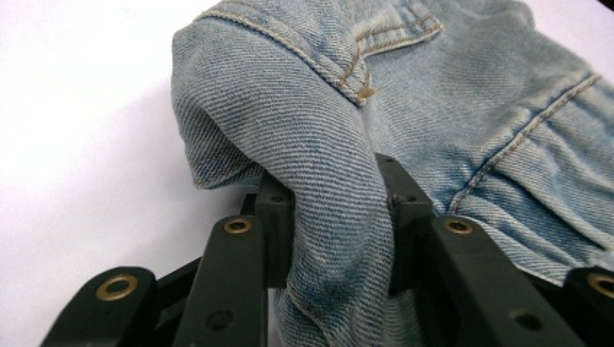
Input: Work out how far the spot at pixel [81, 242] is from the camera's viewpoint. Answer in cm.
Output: 10.8cm
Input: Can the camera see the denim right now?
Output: yes
